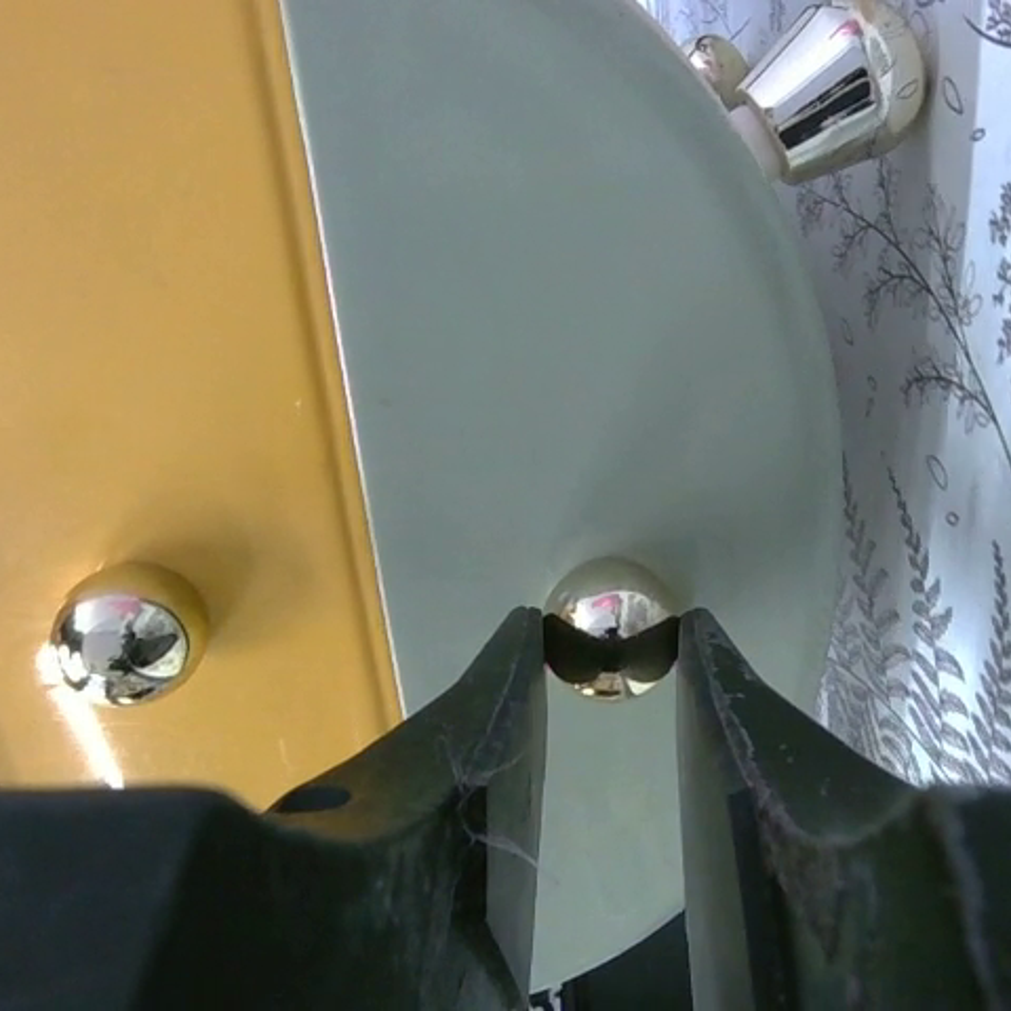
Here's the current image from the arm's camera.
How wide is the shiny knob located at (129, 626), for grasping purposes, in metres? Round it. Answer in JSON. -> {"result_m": 0.02}
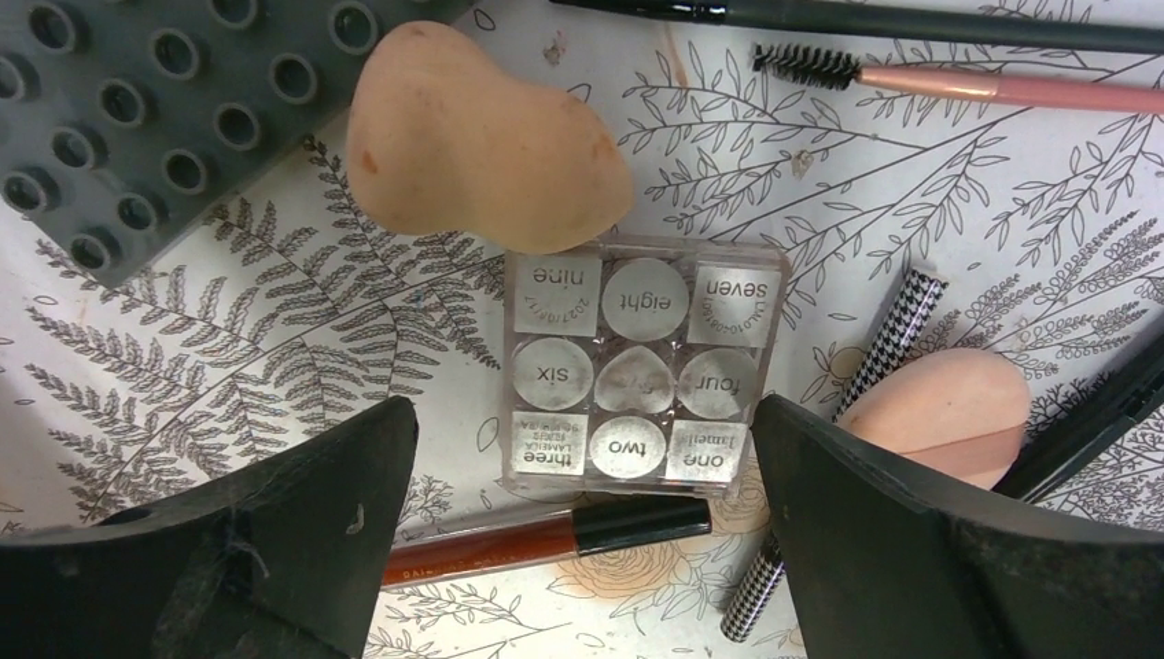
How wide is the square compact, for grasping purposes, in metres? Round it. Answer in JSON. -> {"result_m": 0.06}
